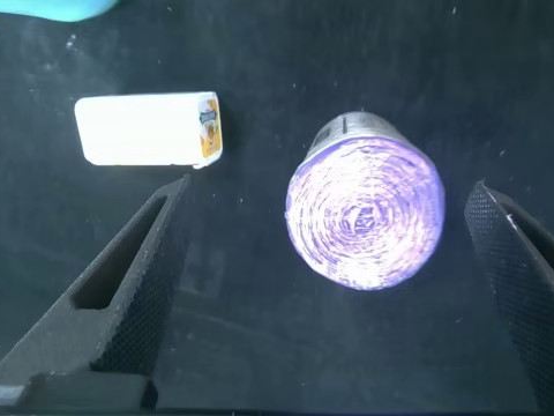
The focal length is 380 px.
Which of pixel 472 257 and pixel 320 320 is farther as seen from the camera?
pixel 320 320

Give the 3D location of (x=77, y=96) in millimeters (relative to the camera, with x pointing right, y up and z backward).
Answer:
(-142, 80, -278)

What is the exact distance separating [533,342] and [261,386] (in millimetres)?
290

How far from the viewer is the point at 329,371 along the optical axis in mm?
314

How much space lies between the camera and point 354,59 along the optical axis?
23.1cm

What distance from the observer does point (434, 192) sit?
0.452 ft

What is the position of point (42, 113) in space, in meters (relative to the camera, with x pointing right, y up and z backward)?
(-0.173, 0.069, -0.288)

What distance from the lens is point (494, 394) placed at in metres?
0.29

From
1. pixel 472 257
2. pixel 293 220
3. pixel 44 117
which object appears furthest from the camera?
pixel 44 117

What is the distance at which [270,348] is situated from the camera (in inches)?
12.54

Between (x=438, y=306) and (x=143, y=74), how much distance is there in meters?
0.27

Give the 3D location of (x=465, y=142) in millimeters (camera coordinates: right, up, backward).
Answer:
(121, 42, -233)

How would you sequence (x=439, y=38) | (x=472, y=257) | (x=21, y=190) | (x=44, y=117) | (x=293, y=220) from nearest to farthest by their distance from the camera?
(x=293, y=220), (x=439, y=38), (x=472, y=257), (x=44, y=117), (x=21, y=190)

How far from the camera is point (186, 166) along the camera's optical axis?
0.28 meters

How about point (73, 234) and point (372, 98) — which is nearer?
point (372, 98)

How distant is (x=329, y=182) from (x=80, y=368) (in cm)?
10.1

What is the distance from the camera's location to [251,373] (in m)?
0.33

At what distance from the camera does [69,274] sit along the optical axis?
0.33 m

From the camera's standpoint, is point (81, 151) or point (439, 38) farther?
point (81, 151)

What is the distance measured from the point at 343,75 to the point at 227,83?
76 mm

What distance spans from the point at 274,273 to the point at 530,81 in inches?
8.46

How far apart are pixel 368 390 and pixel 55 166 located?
1.021 ft

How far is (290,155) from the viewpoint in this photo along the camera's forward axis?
26.0cm
